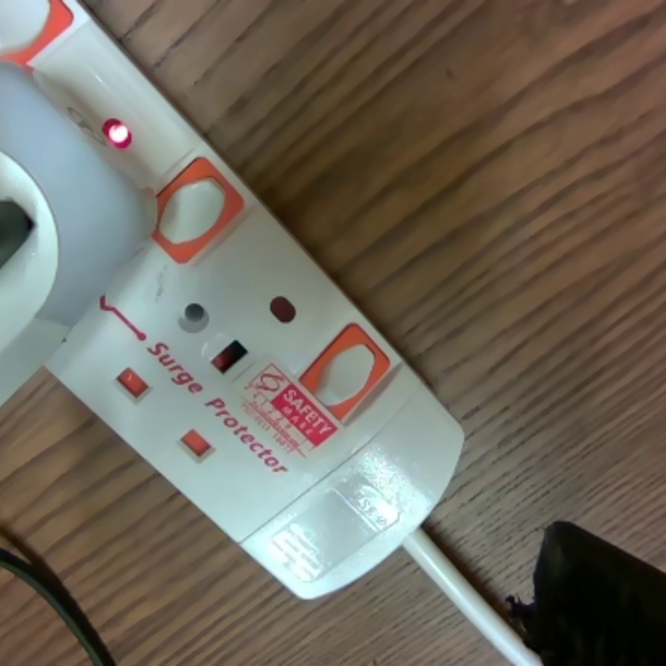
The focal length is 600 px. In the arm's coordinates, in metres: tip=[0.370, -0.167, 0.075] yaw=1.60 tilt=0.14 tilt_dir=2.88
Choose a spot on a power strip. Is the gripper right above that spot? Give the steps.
Power strip: at (230, 363)
Spot straight below the gripper: (240, 405)
Gap right in the image ≈ -0.003 m
Gap up in the image ≈ 0.011 m
Image right, in the arm's axes = (cos(yaw), sin(yaw)) = (cos(1.60), sin(1.60)) = (-0.029, 1.000)
Image up, in the arm's axes = (-sin(yaw), cos(yaw)) = (-1.000, -0.029)
Move = gap right * image right + gap up * image up = -0.003 * (-0.029, 1.000) + 0.011 * (-1.000, -0.029) = (-0.011, -0.003) m
New position = tip + move = (0.370, -0.167) + (-0.011, -0.003) = (0.359, -0.170) m
Length of the move = sqrt((-0.011)^2 + (-0.003)^2) = 0.011 m
Lined up (within 0.02 m)? 0.011 < 0.02, so yes
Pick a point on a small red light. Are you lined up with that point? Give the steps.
Small red light: at (119, 132)
Spot straight below the gripper: (240, 405)
Gap right in the image ≈ -0.026 m
Gap up in the image ≈ 0.064 m
Image right, in the arm's axes = (cos(yaw), sin(yaw)) = (cos(1.60), sin(1.60)) = (-0.029, 1.000)
Image up, in the arm's axes = (-sin(yaw), cos(yaw)) = (-1.000, -0.029)
Move = gap right * image right + gap up * image up = -0.026 * (-0.029, 1.000) + 0.064 * (-1.000, -0.029) = (-0.063, -0.028) m
New position = tip + move = (0.370, -0.167) + (-0.063, -0.028) = (0.307, -0.195) m
Length of the move = sqrt((-0.063)^2 + (-0.028)^2) = 0.069 m
Lined up (within 0.02 m)? 0.069 >= 0.02, so no
